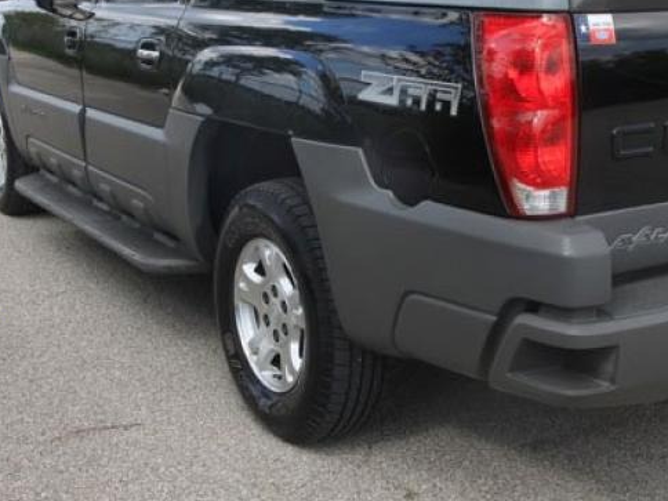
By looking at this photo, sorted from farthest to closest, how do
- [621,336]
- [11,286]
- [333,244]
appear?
[11,286] > [333,244] > [621,336]

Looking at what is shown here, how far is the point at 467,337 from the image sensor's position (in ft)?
9.20

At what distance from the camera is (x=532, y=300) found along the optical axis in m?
2.64

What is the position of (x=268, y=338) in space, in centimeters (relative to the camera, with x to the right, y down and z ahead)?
(-21, 29, 368)

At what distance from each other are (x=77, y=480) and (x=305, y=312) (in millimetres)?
853

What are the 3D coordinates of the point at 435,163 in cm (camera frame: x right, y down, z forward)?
(26, -22, 279)

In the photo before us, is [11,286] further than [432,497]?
Yes

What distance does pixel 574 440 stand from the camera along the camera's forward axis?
357cm

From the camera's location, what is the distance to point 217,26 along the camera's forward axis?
145 inches

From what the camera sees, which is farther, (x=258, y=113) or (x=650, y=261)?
(x=258, y=113)

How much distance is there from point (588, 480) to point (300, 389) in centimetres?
91

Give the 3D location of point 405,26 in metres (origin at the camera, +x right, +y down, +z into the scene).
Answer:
(0.18, -0.58, 2.82)

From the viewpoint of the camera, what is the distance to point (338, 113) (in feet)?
9.93

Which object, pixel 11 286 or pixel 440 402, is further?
pixel 11 286

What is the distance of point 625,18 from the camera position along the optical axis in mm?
2611

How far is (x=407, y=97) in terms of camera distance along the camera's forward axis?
2.80 m

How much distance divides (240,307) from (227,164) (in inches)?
20.4

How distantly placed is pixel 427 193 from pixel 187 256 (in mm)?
1602

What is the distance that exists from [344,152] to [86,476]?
1.31m

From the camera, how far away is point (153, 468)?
350 centimetres

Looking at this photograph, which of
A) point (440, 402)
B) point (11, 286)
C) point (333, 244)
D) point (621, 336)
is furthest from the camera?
point (11, 286)

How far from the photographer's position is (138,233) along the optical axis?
470 cm

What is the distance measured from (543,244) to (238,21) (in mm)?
1475
